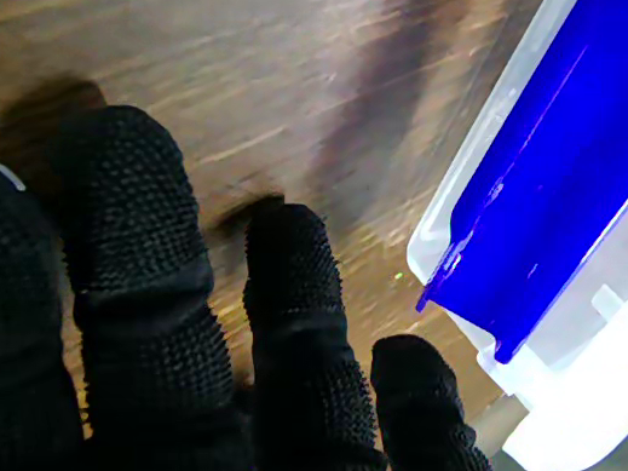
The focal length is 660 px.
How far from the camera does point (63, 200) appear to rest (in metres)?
0.087

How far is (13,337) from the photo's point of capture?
0.268ft

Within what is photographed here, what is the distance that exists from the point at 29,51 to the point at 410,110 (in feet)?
0.290

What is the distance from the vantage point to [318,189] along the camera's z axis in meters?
0.145

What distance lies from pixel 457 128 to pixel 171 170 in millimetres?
100

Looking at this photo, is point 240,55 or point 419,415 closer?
point 240,55

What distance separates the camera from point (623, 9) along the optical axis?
0.437 feet

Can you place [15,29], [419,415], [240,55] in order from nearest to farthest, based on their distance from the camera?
[15,29] → [240,55] → [419,415]

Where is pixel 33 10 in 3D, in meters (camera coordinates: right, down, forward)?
(-0.033, -0.027, 0.077)

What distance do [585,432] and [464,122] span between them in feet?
0.275

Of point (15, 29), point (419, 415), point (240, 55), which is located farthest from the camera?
point (419, 415)

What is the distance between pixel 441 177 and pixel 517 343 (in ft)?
0.157

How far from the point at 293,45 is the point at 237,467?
0.218ft

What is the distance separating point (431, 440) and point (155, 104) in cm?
8.7

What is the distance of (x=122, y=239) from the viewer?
0.280 ft

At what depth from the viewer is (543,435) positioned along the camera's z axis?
6.84 inches

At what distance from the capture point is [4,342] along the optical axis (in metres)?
0.081

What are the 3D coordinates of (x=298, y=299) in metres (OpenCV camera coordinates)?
(-0.003, 0.012, 0.125)

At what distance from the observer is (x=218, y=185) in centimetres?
12.1

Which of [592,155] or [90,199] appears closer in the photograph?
[90,199]

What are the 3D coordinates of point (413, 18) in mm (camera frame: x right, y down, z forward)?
(19, -42, 126)

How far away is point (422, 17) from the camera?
128 millimetres
